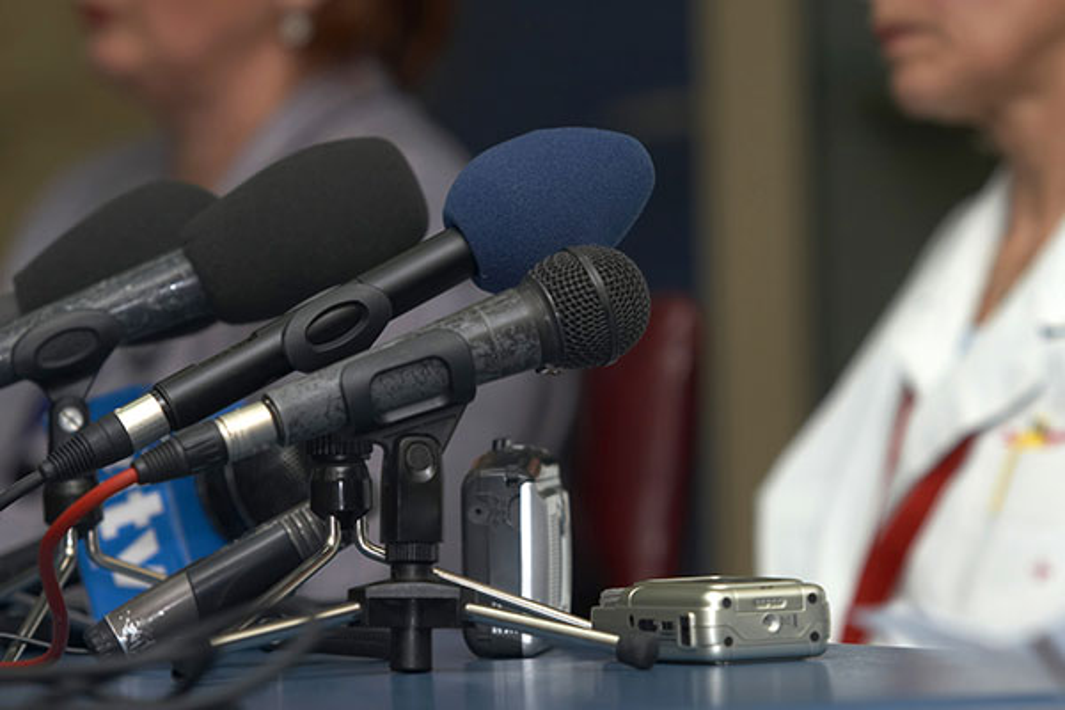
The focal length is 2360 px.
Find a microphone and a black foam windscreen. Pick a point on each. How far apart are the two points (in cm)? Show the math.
Microphone: at (350, 315), depth ≈ 80.0 cm
Black foam windscreen: at (306, 228), depth ≈ 86.1 cm
Offset in the image plane ≈ 3.9 cm
Depth offset = 86.1 - 80.0 = 6.1 cm
Distance = √(offset in the image plane² + depth offset²) = √(3.9² + 6.1²) = 7.2 cm
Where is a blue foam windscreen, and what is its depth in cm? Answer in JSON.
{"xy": [547, 197], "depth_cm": 84.7}
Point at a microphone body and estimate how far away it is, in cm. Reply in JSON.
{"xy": [435, 364], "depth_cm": 78.9}
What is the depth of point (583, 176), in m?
0.85
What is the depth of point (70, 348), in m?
0.88
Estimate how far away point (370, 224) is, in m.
0.86
